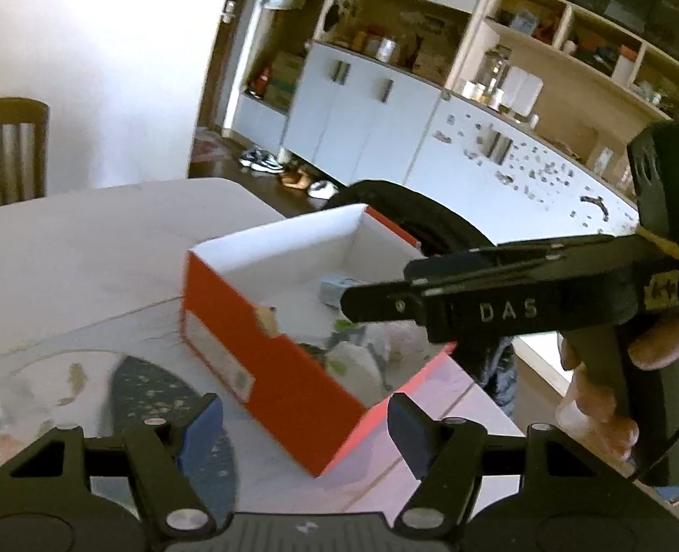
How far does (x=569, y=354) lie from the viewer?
17.6 centimetres

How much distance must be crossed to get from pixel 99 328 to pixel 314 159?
237.2 centimetres

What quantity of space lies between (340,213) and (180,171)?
1.11 metres

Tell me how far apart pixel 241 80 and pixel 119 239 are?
2.82m

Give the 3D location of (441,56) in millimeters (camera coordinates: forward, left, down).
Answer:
(2020, -610, -1274)

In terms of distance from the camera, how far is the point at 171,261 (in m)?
0.48

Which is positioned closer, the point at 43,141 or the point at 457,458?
the point at 457,458

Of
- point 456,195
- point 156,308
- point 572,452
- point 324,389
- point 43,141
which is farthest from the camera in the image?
point 456,195

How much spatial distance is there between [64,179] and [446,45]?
212.9 centimetres

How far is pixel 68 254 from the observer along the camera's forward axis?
41.7cm

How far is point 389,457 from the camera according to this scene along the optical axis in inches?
14.01

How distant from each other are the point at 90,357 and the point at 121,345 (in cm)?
3.5

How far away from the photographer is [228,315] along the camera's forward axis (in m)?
0.32

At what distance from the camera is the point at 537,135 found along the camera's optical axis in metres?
1.69

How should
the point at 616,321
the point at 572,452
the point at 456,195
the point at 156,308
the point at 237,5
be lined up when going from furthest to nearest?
the point at 237,5
the point at 456,195
the point at 156,308
the point at 616,321
the point at 572,452

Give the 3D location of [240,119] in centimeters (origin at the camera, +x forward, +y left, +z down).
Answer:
(296.4, 76.1, -125.7)

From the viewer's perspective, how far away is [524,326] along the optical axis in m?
0.13

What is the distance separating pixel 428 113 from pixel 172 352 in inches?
77.59

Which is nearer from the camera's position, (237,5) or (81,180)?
(81,180)

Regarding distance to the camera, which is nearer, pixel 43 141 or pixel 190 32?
pixel 43 141

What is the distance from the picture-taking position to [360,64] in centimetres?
215.0

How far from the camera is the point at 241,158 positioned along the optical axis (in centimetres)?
271.5

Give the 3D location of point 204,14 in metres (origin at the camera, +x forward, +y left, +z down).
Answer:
(1.044, 0.409, -0.857)
